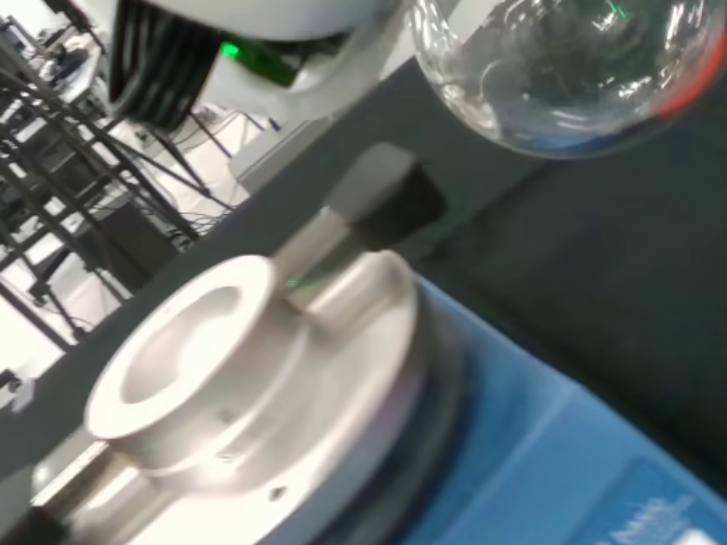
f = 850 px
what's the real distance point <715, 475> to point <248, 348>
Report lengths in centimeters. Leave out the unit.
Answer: 15
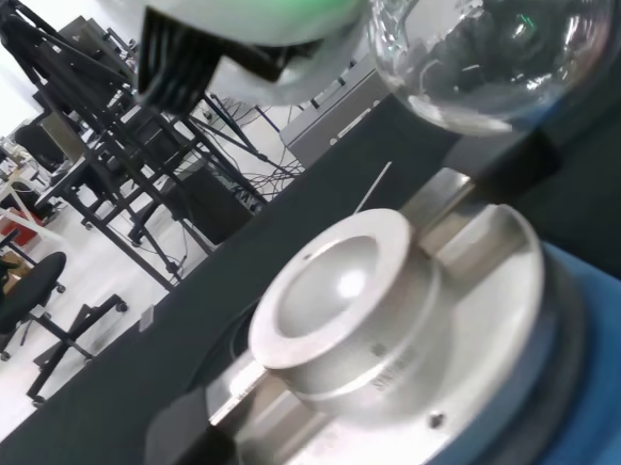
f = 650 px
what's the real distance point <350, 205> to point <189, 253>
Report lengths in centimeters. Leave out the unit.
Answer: 218
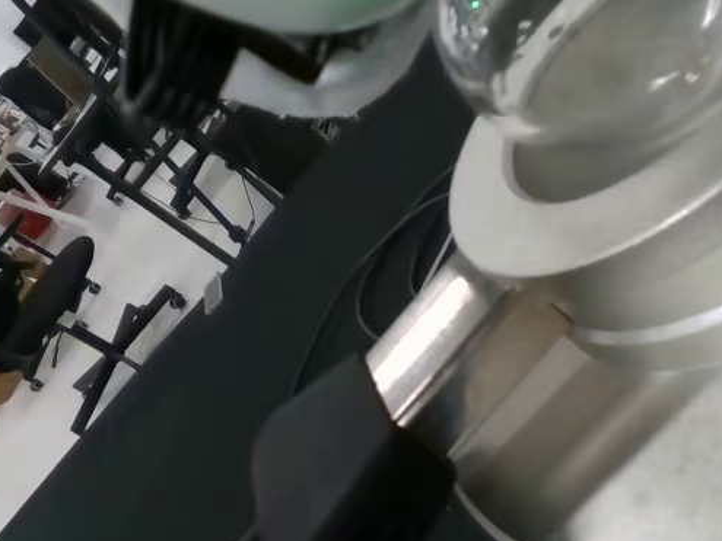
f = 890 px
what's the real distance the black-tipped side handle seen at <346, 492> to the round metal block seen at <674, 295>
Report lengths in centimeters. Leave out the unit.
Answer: 6
